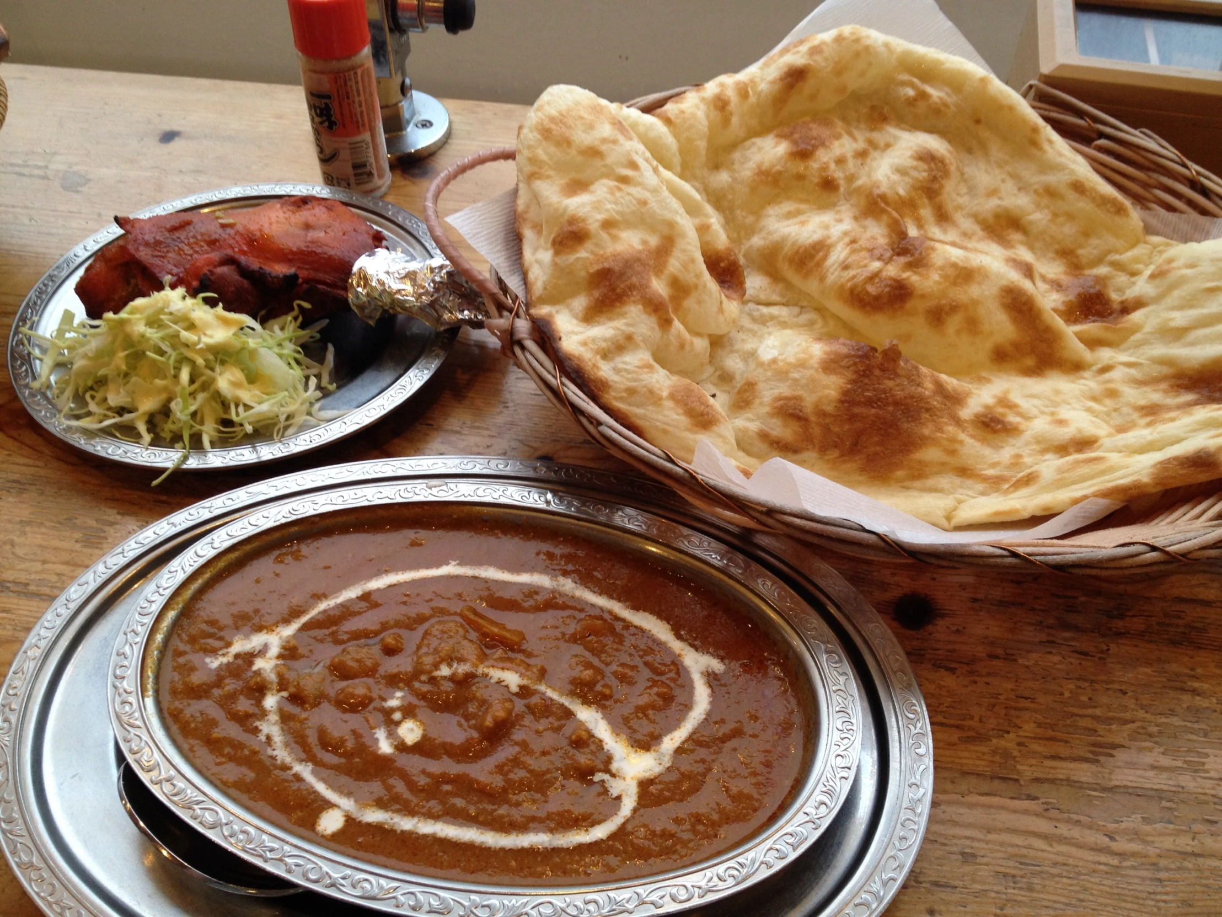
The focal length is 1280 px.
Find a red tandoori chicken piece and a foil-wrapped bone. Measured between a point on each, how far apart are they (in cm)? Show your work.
Red tandoori chicken piece: at (235, 258), depth ~ 51.4 cm
Foil-wrapped bone: at (414, 290), depth ~ 50.0 cm
Offset across the image ~ 7.5 cm
Depth offset = 51.4 - 50.0 = 1.4 cm
Straight-line distance = sqrt(offset across the image**2 + depth offset**2) = sqrt(7.5**2 + 1.4**2) = 7.6 cm
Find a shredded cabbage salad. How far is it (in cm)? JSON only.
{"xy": [183, 373], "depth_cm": 47.7}
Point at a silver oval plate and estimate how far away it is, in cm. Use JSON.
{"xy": [357, 345], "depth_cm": 52.9}
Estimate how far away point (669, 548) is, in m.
0.431
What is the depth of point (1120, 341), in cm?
49.3
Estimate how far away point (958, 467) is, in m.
0.451
